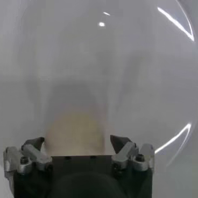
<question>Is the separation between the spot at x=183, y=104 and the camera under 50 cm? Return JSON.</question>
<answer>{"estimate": true}</answer>
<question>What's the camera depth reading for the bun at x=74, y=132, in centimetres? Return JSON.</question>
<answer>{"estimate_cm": 22.9}</answer>
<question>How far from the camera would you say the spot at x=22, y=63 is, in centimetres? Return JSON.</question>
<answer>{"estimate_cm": 23.0}</answer>
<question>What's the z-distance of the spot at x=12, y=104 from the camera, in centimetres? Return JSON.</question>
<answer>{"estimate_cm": 22.3}</answer>
